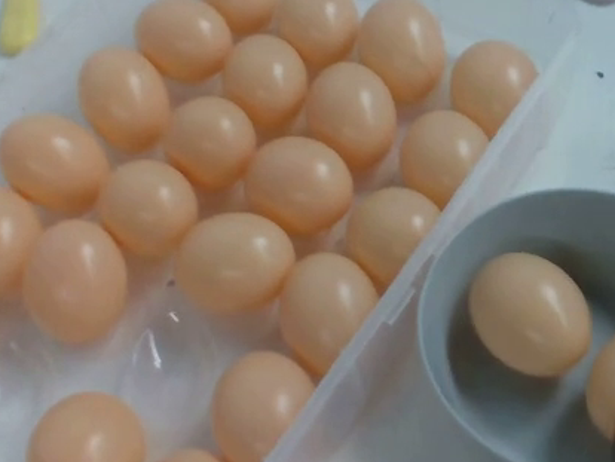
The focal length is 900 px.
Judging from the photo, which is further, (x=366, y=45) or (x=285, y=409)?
(x=366, y=45)

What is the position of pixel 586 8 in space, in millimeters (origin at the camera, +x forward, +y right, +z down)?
(487, 152, -122)

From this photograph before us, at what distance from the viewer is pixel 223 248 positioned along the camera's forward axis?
1.233 ft

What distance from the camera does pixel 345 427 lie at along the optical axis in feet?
1.202

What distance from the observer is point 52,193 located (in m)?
0.427

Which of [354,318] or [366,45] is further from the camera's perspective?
[366,45]

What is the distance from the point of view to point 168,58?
46.8cm

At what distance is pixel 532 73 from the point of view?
415 millimetres

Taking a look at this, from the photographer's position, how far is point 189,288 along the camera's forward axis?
384 millimetres

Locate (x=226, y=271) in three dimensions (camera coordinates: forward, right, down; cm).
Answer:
(37.3, -3.3, 1.6)

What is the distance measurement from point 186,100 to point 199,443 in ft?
0.610

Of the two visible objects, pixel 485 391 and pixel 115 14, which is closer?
pixel 485 391

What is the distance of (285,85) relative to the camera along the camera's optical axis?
443 millimetres

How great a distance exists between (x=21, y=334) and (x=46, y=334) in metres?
0.013

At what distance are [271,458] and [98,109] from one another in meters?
0.212

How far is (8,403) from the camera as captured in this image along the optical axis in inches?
16.11

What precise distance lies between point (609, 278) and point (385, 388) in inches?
4.17

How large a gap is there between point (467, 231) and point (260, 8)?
19.3 cm

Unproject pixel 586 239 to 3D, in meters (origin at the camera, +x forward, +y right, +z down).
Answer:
(0.373, 0.116, 0.004)

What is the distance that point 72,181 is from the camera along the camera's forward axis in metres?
0.427

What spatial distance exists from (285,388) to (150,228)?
4.01 inches
